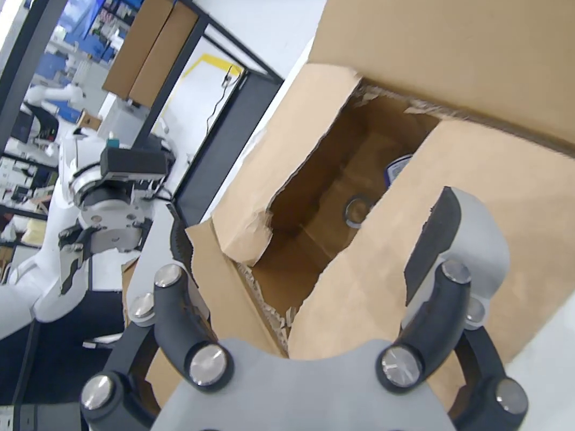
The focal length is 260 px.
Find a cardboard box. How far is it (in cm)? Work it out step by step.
Position in the image: (180, 23)
Edges: (138, 103), (187, 8)
Size in the image = sqrt((187 - 138)**2 + (103 - 8)**2) = 107 px
Actual size ~ 30.5 cm
Depth = focal length * actual size / size in the image = 260 * 30.5 / 107 = 74.1 cm
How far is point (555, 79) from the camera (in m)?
0.138
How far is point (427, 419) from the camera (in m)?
0.051
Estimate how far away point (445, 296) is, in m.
0.069
